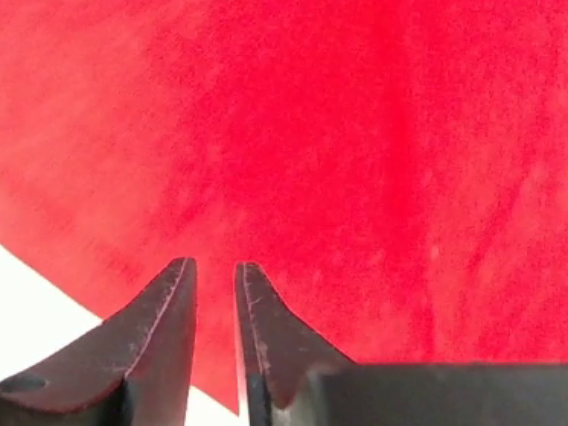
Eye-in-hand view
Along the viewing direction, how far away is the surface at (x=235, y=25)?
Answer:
22.0 cm
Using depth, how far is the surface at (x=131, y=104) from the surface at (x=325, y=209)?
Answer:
8.8 cm
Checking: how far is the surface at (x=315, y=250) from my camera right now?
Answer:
25.1 cm
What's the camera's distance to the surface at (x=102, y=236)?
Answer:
24.8 cm
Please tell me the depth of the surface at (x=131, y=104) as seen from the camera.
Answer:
23.0 cm
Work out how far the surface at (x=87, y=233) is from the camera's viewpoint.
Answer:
24.7 cm
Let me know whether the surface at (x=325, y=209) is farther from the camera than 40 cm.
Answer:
no
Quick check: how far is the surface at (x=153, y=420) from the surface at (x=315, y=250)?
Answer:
16.8 cm
